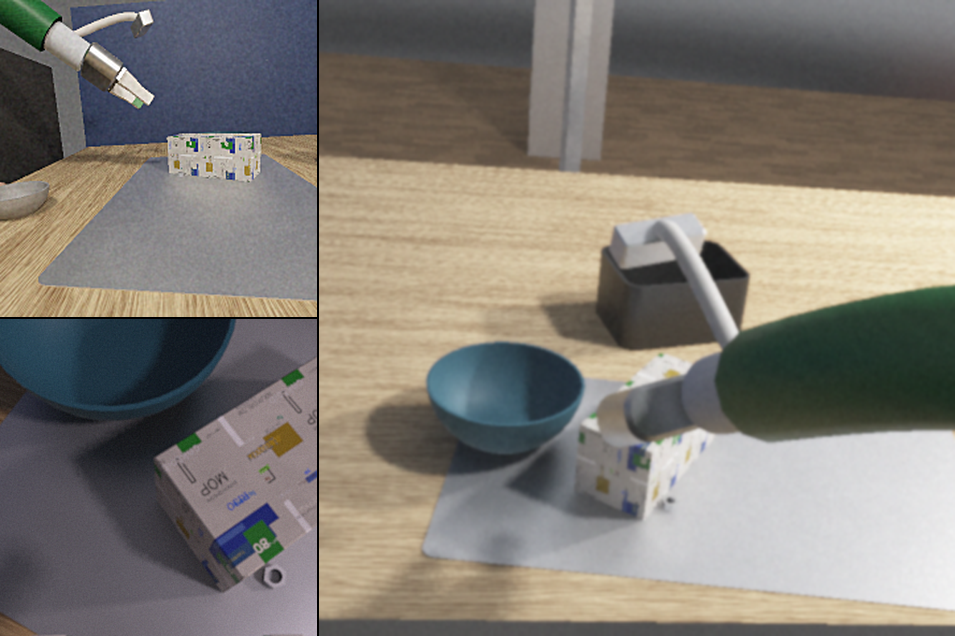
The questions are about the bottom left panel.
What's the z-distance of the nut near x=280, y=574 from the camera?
approximately 0.258 m
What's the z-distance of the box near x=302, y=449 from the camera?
approximately 0.212 m
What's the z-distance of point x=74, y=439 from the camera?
approximately 0.295 m
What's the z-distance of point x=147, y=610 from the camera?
approximately 0.257 m
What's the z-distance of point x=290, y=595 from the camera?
approximately 0.258 m
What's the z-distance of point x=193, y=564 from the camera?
approximately 0.266 m
